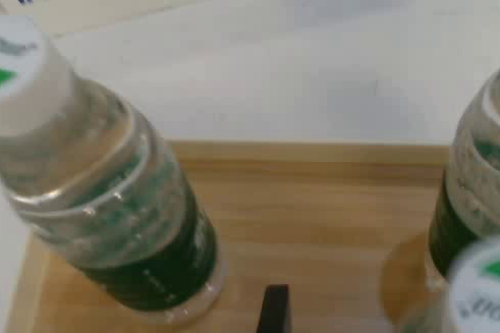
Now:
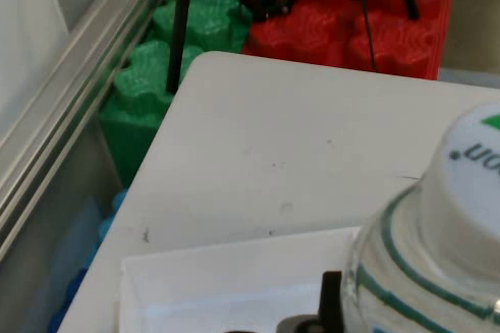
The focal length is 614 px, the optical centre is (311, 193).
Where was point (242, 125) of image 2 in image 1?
out of view
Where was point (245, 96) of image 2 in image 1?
out of view
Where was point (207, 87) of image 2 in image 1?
out of view
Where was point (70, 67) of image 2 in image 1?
out of view
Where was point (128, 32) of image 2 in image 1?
out of view
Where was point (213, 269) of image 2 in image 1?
out of view
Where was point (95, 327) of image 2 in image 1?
out of view
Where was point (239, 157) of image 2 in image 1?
out of view
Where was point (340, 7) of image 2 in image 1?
out of view
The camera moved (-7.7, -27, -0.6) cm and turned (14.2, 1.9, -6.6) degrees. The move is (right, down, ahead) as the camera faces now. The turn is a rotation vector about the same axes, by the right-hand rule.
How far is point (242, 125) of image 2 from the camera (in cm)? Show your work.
Same point in image 1: out of view, so can't triangulate
Depth by eye: about 72.1 cm
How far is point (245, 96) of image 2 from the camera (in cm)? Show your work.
Same point in image 1: out of view, so can't triangulate
Depth by eye: about 75.5 cm
